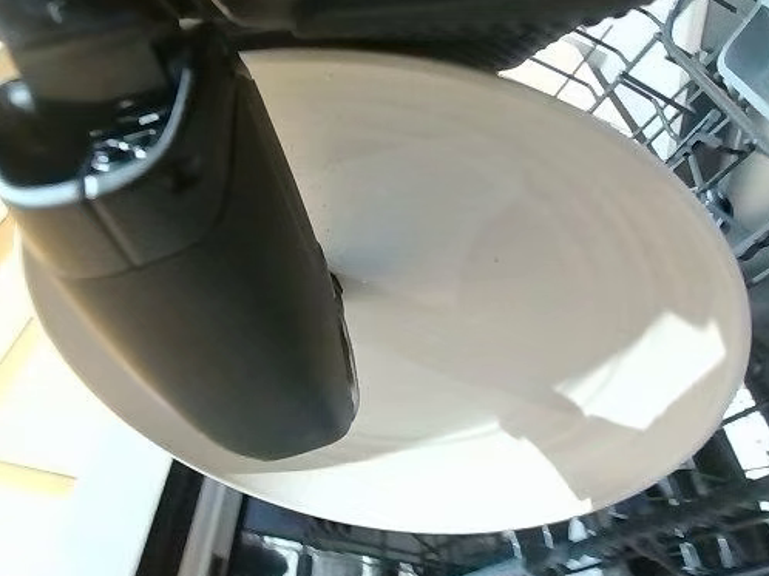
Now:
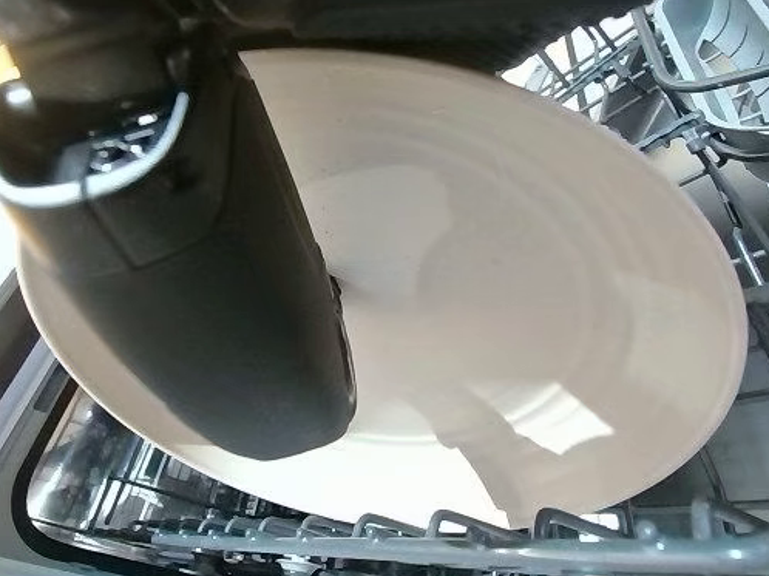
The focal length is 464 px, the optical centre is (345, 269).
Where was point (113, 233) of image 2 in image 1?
on the gripper
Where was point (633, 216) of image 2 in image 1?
moved
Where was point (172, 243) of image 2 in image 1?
on the gripper
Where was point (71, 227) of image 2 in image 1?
on the gripper
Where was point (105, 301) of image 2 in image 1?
on the gripper
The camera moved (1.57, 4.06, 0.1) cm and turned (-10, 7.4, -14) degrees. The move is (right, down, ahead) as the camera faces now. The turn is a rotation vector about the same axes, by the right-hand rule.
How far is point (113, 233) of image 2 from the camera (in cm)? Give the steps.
In image 1: it moves with the camera, so can't triangulate
Depth ≈ 5.1 cm
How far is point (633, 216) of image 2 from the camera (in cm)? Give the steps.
In image 1: it moved, so can't triangulate
Depth ≈ 10.6 cm
